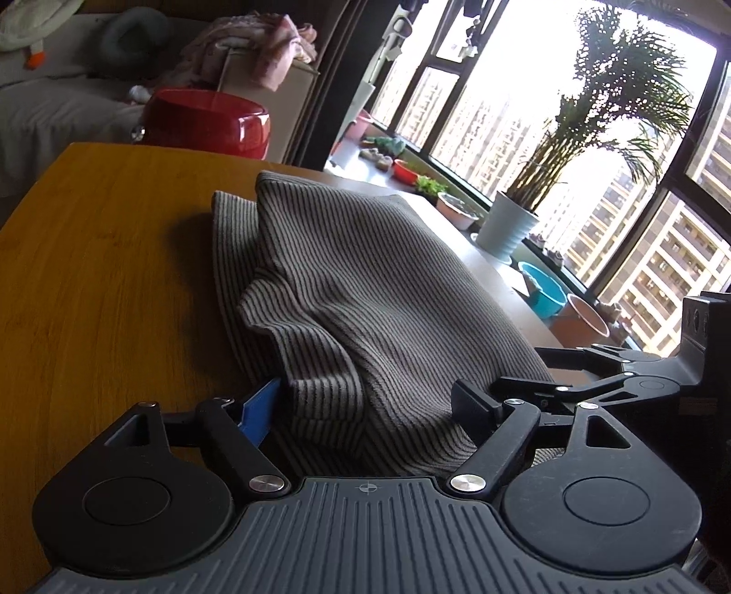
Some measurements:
deeper of the potted palm at (594, 137) and the spot at pixel (392, 229):
the potted palm at (594, 137)
range the cloth at (366, 293) to the spot at pixel (377, 440):
100 millimetres
the cloth at (366, 293) distance to camera:
216 millimetres
the spot at pixel (501, 337)/the spot at pixel (617, 409) closer to camera:
the spot at pixel (617, 409)
depth reading for the spot at pixel (319, 43):
823 millimetres
the spot at pixel (234, 167) depth:
355 millimetres
the spot at pixel (447, 63) observed depth:
2639 millimetres
